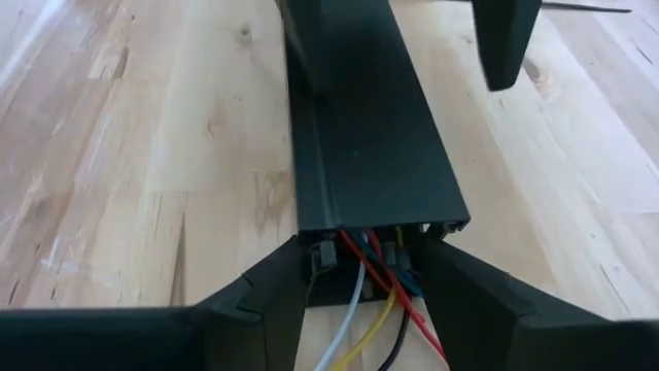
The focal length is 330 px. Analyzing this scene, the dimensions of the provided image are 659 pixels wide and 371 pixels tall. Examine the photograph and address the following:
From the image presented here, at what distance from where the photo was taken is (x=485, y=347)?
67 millimetres

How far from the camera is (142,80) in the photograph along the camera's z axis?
0.555ft

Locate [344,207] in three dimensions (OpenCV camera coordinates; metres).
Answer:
(0.004, 0.007, 0.098)

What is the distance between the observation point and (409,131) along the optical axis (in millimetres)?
116

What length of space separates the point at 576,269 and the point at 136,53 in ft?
0.767

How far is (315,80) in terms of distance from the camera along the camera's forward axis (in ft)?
0.388

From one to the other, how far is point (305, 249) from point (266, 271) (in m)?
0.021

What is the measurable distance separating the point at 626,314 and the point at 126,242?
0.614 ft

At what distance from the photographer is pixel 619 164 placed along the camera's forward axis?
160 mm

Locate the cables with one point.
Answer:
(356, 294)

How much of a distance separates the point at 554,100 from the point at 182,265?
202 millimetres

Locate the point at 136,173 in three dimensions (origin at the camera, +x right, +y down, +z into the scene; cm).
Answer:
(-8.2, -0.5, 14.0)

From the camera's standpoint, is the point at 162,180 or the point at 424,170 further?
the point at 162,180

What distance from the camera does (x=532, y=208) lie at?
144mm

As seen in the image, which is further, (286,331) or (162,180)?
(162,180)

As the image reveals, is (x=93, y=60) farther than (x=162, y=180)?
Yes

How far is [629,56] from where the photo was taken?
0.690ft

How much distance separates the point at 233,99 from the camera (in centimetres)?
16.7
